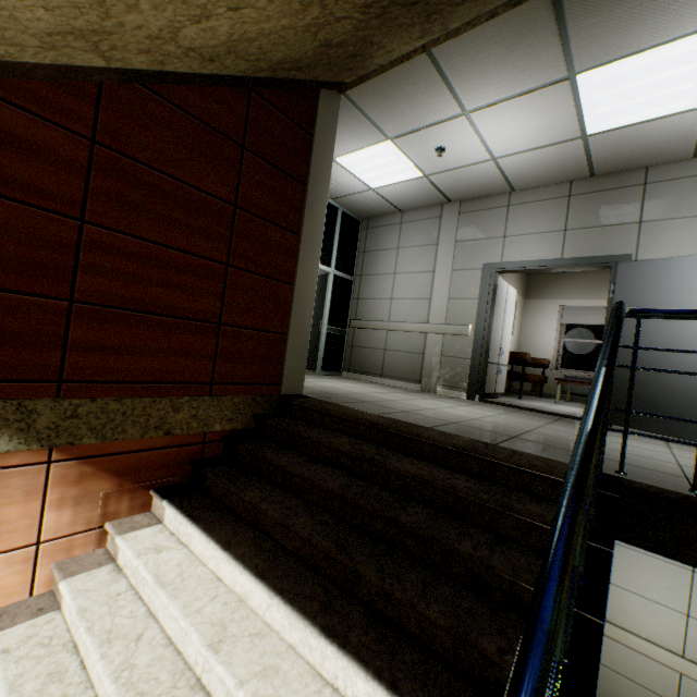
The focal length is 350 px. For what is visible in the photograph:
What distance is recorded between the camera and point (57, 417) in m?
2.13

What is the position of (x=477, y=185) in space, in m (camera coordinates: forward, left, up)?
(5.34, -1.98, 2.50)

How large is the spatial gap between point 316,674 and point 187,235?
2759mm

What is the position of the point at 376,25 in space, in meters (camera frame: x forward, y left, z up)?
(2.38, -0.19, 2.21)

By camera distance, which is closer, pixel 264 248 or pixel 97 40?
pixel 97 40

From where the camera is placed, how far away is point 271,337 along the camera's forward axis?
11.0ft

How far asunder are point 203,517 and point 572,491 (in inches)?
85.8

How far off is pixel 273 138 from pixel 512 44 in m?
2.20

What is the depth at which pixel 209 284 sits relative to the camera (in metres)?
2.82

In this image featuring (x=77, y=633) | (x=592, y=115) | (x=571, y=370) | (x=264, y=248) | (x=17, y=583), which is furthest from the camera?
(x=571, y=370)

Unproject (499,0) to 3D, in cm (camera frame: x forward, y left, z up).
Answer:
(250, -108, 250)

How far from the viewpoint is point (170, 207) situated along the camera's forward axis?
254 centimetres

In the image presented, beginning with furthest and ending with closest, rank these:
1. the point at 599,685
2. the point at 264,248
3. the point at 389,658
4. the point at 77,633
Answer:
the point at 599,685
the point at 264,248
the point at 77,633
the point at 389,658

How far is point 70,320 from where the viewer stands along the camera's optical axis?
2.16m

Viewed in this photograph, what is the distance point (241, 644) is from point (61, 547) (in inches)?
58.9

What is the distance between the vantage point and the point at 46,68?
72.8 inches

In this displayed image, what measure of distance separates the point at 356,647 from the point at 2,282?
256 cm

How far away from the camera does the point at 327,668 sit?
148 cm

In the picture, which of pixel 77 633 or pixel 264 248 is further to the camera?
pixel 264 248

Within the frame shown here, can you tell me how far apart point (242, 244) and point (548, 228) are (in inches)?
173

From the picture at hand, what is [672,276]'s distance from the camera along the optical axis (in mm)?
3961

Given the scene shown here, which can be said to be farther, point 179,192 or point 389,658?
point 179,192

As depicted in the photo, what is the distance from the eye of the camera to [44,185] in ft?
6.59
